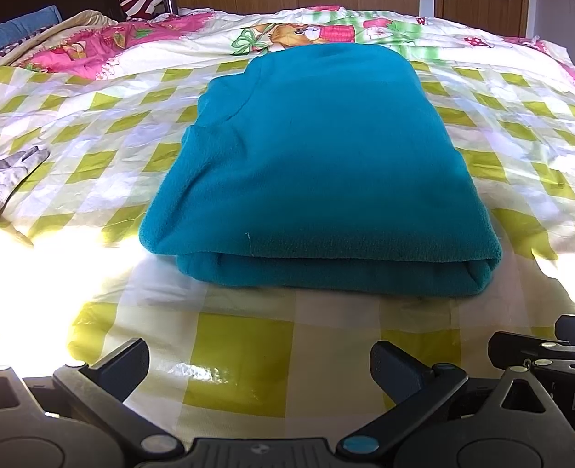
Is the point at (108, 169) more in the foreground than the point at (272, 383)? no
Give the range difference of the point at (172, 131) relative to the point at (349, 192). Answer in millimeters. Leave out the unit. 179
The point at (490, 394) closer than 200 millimetres to the lens? yes
Are the camera and the point at (259, 76) separated by more than 600 millimetres? no
For this image, is the point at (492, 331) less than 96 millimetres away from the camera? no
